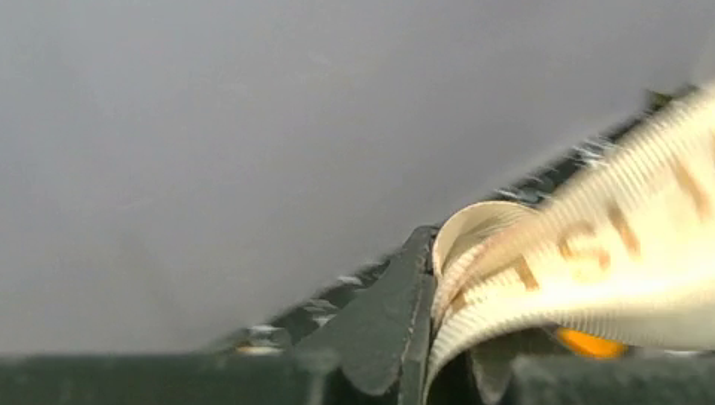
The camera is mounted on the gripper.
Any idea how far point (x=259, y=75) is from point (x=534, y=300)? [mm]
Around 425 millimeters
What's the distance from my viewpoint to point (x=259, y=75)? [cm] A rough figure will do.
Around 49 centimeters
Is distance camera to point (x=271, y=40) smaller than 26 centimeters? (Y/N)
N
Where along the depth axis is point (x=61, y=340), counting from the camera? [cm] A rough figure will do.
Around 56 centimeters
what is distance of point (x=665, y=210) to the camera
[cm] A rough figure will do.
Around 9 centimeters
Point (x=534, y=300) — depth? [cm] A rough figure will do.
Around 9 centimeters
